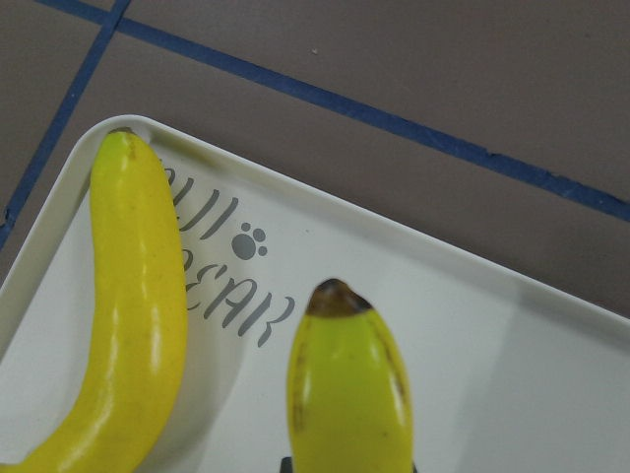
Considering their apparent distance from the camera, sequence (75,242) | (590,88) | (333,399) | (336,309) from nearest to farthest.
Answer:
(333,399)
(336,309)
(590,88)
(75,242)

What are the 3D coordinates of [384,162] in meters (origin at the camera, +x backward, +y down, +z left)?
(-0.242, -0.041, -0.036)

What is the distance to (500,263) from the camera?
0.23 meters

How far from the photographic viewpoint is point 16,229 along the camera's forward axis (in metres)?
0.27

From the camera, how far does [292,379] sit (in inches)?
5.35

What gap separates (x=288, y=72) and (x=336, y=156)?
2.26 inches

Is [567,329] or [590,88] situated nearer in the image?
[567,329]

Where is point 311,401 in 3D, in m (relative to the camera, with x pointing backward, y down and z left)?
(-0.128, 0.045, 0.001)

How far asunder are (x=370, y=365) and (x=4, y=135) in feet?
0.89

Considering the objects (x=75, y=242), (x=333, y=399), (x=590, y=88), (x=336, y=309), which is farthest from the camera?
(x=75, y=242)

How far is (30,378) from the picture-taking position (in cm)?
24.8

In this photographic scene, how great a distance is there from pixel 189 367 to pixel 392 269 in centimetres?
11.6

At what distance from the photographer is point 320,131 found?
0.821 feet

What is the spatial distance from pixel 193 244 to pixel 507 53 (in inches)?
7.72

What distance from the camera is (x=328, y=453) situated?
4.82 inches

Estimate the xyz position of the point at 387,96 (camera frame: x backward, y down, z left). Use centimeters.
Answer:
(-24.8, -7.7, -3.9)

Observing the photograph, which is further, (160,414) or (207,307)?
(207,307)

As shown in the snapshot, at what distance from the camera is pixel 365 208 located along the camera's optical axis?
23.9cm

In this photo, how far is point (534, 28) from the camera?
0.24m

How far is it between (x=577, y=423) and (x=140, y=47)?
307 mm

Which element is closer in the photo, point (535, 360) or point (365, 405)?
point (365, 405)

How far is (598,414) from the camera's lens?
20.5 centimetres

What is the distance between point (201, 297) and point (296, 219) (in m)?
0.07
